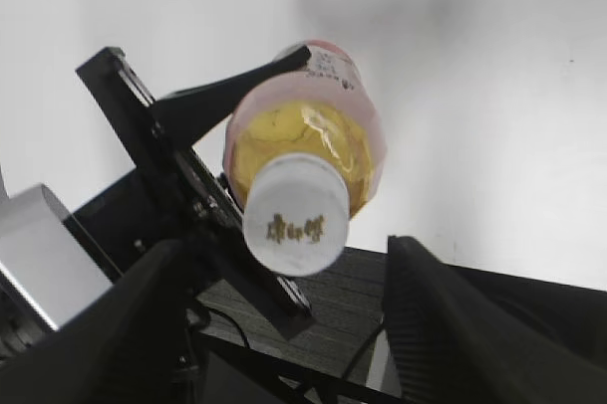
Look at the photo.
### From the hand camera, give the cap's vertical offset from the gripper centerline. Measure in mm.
up: 10

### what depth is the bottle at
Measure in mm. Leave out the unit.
150

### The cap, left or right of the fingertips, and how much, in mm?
right: 3

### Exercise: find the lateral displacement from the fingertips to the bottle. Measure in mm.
right: 8

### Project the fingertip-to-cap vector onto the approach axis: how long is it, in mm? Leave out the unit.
12

